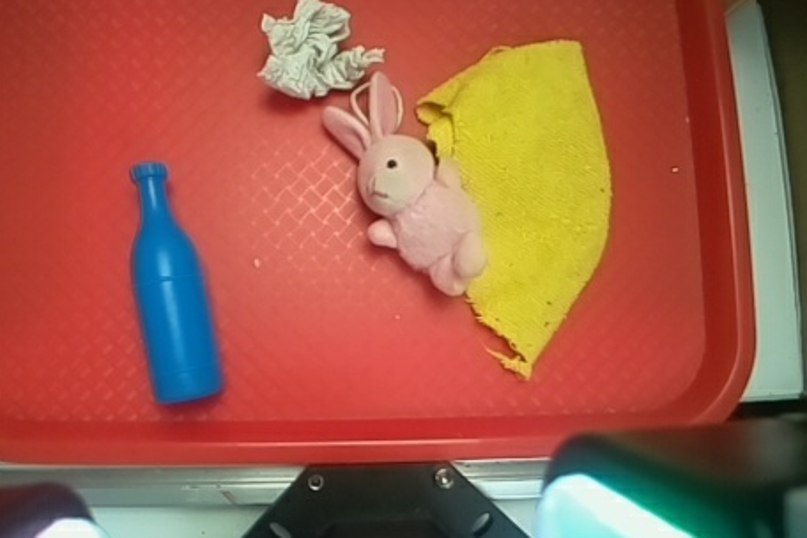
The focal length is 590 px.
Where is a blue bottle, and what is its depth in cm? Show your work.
Location: (176, 292)
Edge pixels: (148, 164), (191, 402)
Span in pixels = √((191 - 148)² + (402 - 164)²) = 242 px
Physical span ≈ 10.9 cm
Distance = focal length × physical span / span in pixels = 590 × 10.9 / 242 = 26.6 cm
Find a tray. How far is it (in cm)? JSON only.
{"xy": [62, 39], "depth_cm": 28.8}
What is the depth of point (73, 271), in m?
0.28
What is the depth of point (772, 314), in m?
0.29
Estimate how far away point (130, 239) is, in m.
0.28
